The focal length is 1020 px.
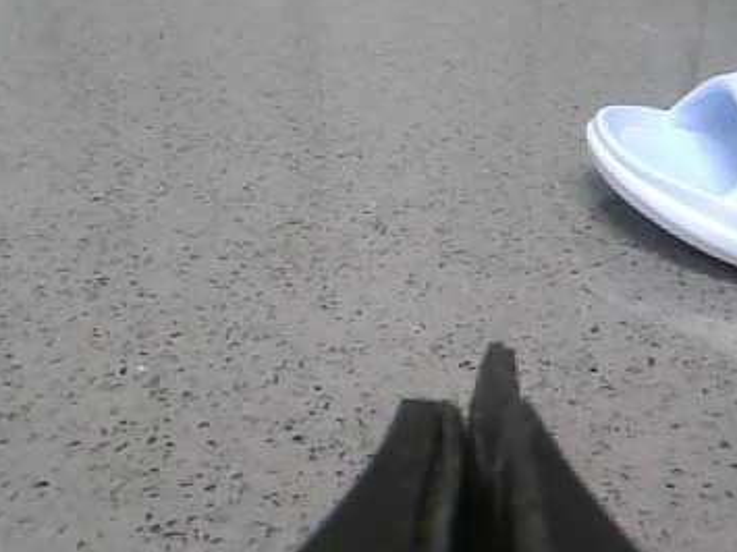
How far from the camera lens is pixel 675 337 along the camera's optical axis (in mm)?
277

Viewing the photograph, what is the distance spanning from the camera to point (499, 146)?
0.402 meters

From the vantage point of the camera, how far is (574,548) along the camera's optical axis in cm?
8.0

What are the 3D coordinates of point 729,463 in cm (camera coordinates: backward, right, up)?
(-23.1, 8.4, -4.4)

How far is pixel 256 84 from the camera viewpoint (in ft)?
1.527

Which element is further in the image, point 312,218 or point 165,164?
point 165,164

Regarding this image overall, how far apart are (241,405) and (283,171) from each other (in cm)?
14.4

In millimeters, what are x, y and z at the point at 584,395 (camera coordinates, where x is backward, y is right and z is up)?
(-255, 55, -30)

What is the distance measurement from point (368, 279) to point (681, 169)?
0.116 metres

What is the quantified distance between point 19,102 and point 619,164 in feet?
0.841

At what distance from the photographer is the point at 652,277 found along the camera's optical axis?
1.011ft

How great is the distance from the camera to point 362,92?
456 millimetres

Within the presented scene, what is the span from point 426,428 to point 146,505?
134 mm

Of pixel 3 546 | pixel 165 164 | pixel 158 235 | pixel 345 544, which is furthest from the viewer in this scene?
pixel 165 164

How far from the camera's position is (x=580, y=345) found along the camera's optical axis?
275mm

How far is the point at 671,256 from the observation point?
32.0 centimetres

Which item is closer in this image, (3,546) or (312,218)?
(3,546)

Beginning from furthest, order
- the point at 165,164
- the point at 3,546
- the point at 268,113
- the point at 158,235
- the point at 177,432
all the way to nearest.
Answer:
1. the point at 268,113
2. the point at 165,164
3. the point at 158,235
4. the point at 177,432
5. the point at 3,546

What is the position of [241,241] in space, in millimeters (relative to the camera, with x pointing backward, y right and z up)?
(-330, -40, 11)

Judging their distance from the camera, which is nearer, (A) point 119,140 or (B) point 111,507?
(B) point 111,507

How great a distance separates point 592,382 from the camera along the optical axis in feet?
0.851

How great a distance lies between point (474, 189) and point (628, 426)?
0.141 metres
